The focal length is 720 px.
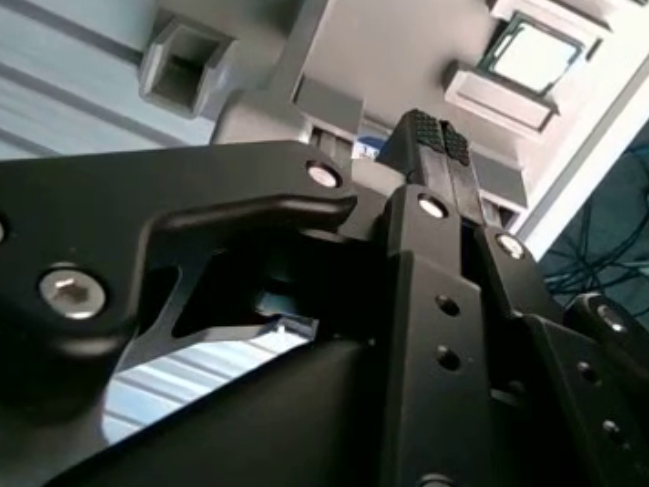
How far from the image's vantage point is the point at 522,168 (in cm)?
38.2

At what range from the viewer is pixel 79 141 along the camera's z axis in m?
0.41

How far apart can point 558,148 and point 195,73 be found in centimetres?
19.2

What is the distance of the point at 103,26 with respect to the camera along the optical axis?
0.37 meters

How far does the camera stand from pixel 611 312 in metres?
0.12

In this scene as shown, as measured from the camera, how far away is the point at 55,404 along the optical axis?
0.242 feet

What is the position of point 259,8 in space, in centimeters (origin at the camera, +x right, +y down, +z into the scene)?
(-3.1, -11.4, 34.9)

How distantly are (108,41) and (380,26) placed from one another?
14.1cm

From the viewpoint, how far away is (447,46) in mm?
347

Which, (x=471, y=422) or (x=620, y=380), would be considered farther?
(x=620, y=380)

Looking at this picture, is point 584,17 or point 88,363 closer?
point 88,363

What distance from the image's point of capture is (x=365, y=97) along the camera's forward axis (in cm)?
36.8

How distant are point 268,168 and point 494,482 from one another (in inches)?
2.30

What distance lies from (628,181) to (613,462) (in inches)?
53.13

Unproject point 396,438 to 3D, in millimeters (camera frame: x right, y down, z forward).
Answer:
(7, 19, 71)

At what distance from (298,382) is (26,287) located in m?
0.03

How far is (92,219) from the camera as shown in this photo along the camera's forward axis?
0.08 meters

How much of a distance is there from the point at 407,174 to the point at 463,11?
217 mm

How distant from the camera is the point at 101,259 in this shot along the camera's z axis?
79mm

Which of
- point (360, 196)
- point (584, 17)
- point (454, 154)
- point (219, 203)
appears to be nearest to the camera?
point (219, 203)

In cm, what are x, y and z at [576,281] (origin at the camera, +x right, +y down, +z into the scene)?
(52.3, 7.9, 145.6)

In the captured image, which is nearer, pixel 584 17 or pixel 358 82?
pixel 584 17

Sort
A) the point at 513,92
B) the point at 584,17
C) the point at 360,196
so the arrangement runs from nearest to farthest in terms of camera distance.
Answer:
the point at 360,196 → the point at 584,17 → the point at 513,92
